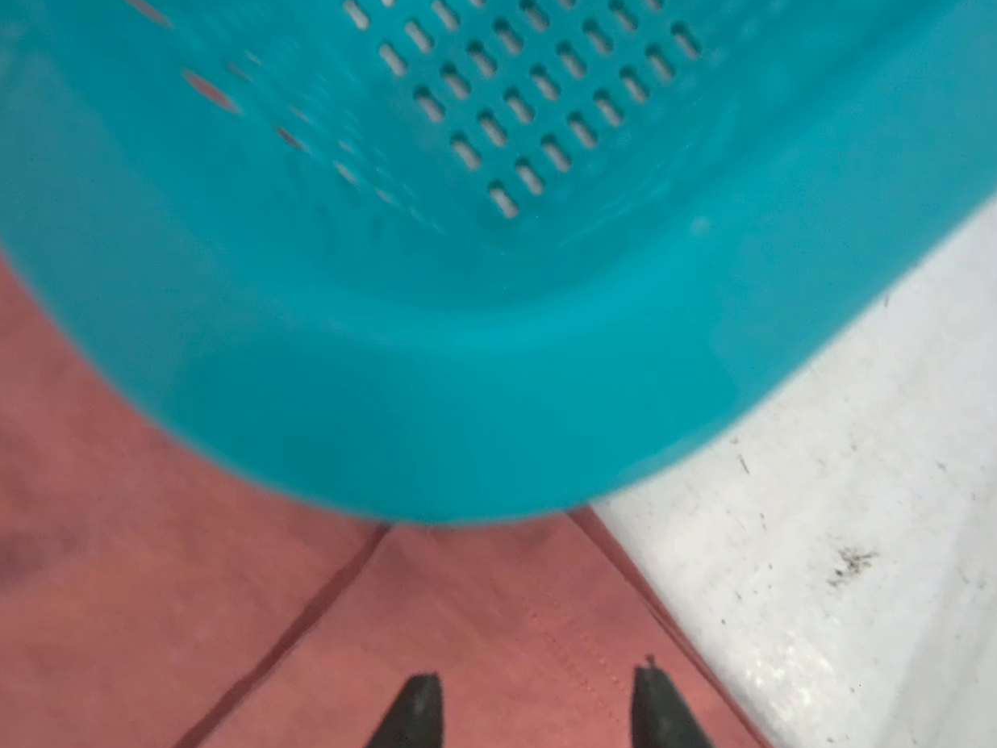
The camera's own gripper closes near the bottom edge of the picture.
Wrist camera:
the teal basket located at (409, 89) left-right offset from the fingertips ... Left by 3.4 cm.
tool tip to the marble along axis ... 4.8 cm.
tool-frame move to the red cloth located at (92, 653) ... Left by 11.2 cm; down by 2.7 cm; forward by 3.2 cm.
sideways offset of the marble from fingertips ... Right by 11.7 cm.
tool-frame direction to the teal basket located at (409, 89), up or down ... Up.
